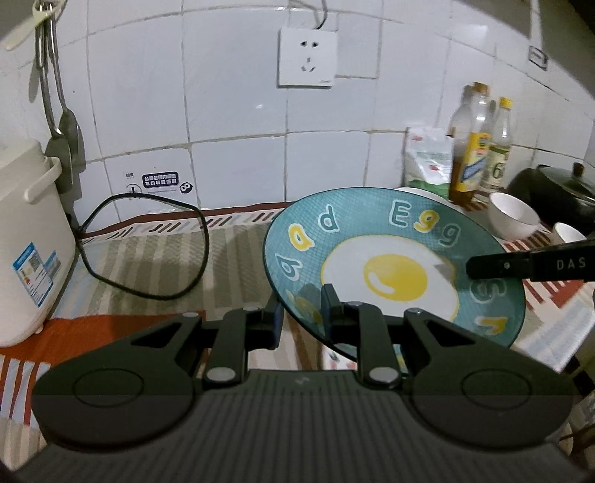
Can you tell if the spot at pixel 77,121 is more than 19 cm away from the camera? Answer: yes
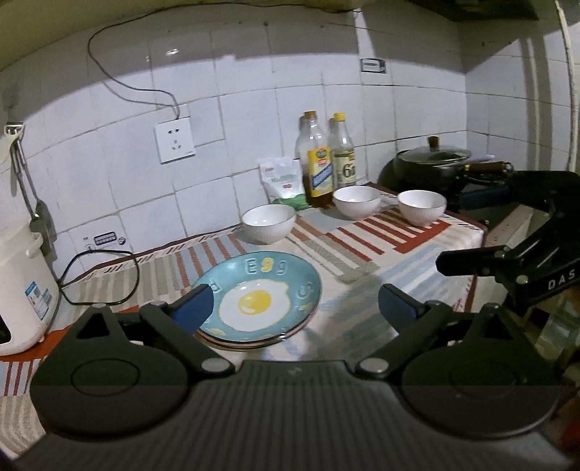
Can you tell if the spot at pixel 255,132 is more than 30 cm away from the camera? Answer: yes
